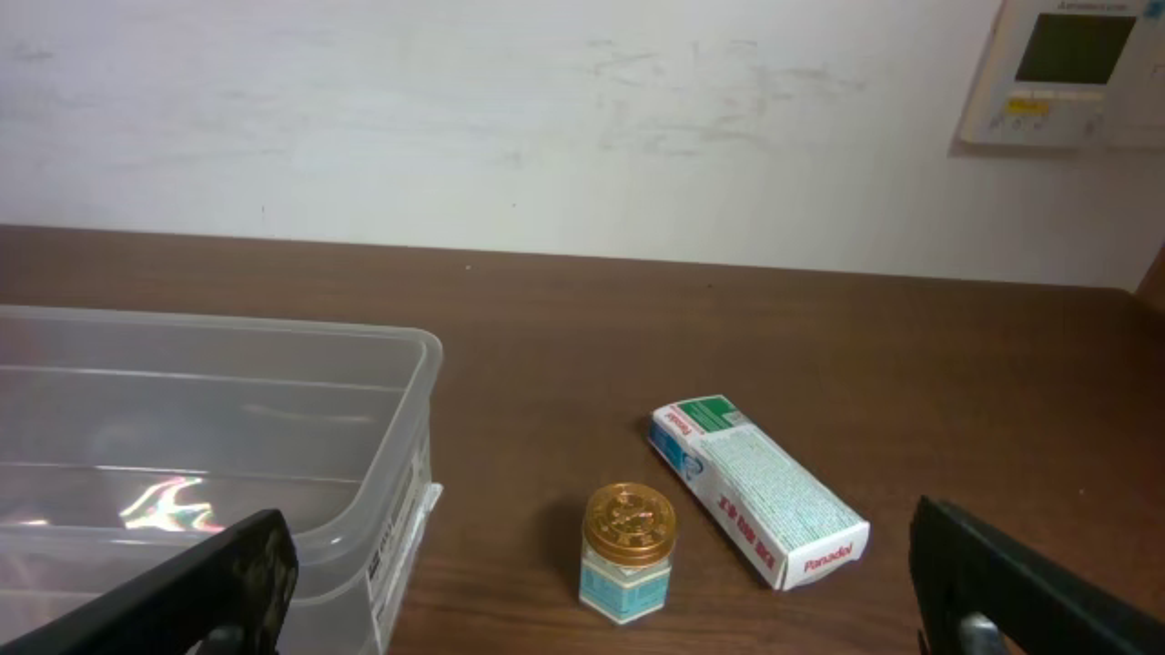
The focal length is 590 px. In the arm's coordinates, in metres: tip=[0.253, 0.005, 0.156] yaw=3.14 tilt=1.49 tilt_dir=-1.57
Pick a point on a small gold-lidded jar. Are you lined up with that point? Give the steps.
Small gold-lidded jar: at (628, 521)
Where the gripper would land, going straight down: below the image
Error right in the image ~ 0.027 m
Error up in the image ~ 0.112 m
Image right, in the arm's axes = (cos(yaw), sin(yaw)) = (cos(3.14), sin(3.14)) = (-1.000, 0.002)
Image up, in the arm's axes = (-sin(yaw), cos(yaw)) = (-0.002, -1.000)
Move = error right * image right + error up * image up = 0.027 * (-1.000, 0.002) + 0.112 * (-0.002, -1.000) = (-0.027, -0.112) m
Goal = tip + move = (0.253, 0.005) + (-0.027, -0.112) = (0.226, -0.107) m
Distance to move = sqrt((-0.027)**2 + (-0.112)**2) = 0.115 m
Lined up (within 0.02 m)? 0.115 >= 0.02, so no
